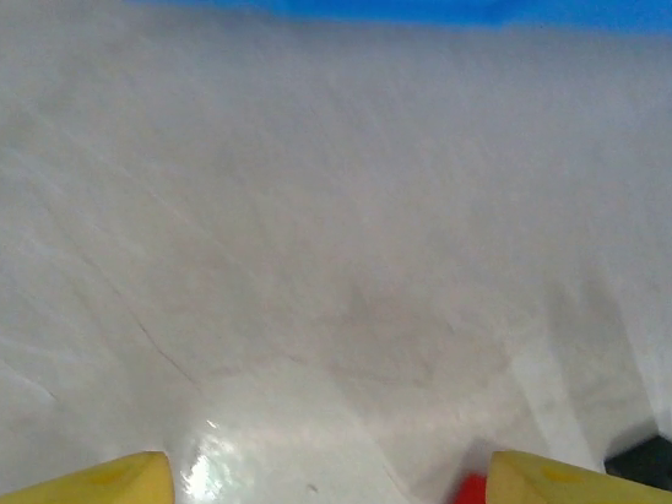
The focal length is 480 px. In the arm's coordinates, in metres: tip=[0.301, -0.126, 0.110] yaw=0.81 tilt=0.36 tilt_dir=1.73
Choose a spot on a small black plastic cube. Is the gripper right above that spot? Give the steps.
Small black plastic cube: at (657, 462)
Spot straight below the gripper: (273, 348)
Error right in the image ≈ 0.169 m
Error up in the image ≈ -0.061 m
Image right, in the arm's axes = (cos(yaw), sin(yaw)) = (cos(0.81), sin(0.81)) = (0.689, 0.724)
Image up, in the arm's axes = (-sin(yaw), cos(yaw)) = (-0.724, 0.689)
Move = error right × image right + error up × image up = 0.169 × (0.689, 0.724) + (-0.061) × (-0.724, 0.689) = (0.161, 0.080) m
New position = tip + move = (0.301, -0.126) + (0.161, 0.080) = (0.462, -0.046) m
Length of the move = √(0.161² + 0.080²) = 0.180 m
Lined up (within 0.02 m)? 0.180 ≥ 0.02, so no
